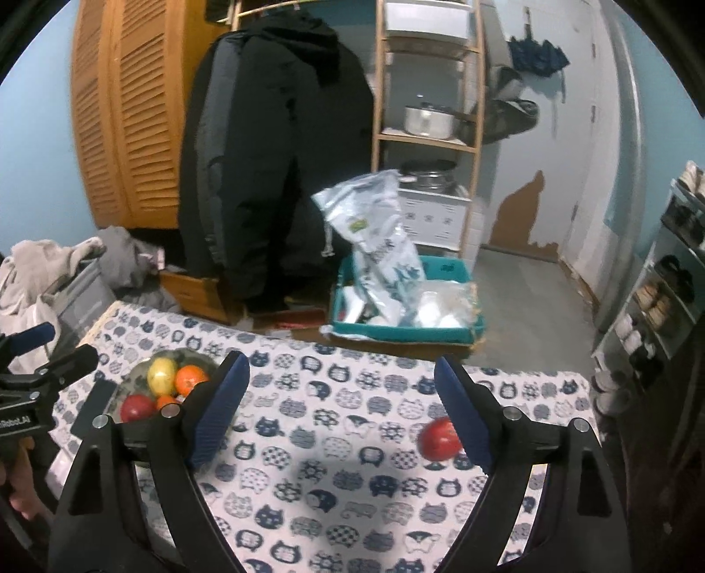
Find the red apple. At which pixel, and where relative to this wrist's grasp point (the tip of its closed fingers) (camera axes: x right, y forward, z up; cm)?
(439, 437), offset (13.4, 18.6, -17.3)

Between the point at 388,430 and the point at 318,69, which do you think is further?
the point at 318,69

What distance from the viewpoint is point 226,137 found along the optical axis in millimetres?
514

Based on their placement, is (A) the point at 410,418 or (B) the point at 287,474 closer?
(B) the point at 287,474

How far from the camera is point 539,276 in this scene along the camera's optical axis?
133.6 centimetres

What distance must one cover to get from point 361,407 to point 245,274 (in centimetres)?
44.2

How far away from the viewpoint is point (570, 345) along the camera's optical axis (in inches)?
35.67

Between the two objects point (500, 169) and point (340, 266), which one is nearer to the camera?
point (340, 266)

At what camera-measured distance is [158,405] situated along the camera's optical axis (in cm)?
34.8

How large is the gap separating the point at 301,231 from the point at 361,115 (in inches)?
15.61

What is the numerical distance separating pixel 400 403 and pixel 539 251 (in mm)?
1691

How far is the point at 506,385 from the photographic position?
1.310ft

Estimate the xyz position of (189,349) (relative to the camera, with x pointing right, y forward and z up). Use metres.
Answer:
(-0.296, 0.466, -0.126)

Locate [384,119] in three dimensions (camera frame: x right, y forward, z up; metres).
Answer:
(0.159, 0.863, 0.610)

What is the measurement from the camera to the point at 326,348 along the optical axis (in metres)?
0.478

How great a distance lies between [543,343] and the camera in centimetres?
93.5

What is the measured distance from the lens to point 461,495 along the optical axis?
0.908ft

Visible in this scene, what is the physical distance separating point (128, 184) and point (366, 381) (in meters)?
1.013
